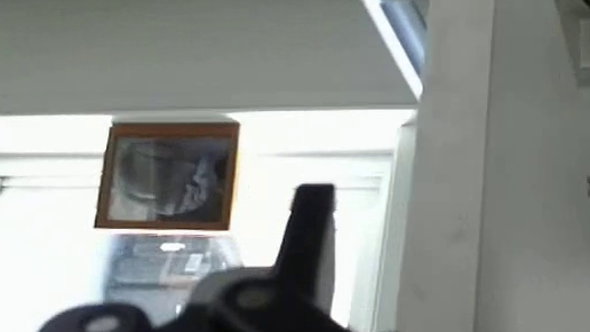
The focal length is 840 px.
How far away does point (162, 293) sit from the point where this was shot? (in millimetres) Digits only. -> 1187
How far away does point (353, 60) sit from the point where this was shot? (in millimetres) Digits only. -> 1147
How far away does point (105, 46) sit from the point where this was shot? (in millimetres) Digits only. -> 1283
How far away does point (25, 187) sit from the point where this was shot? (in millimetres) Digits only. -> 1345
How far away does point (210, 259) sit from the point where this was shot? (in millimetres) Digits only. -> 1182
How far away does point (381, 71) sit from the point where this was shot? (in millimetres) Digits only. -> 1125
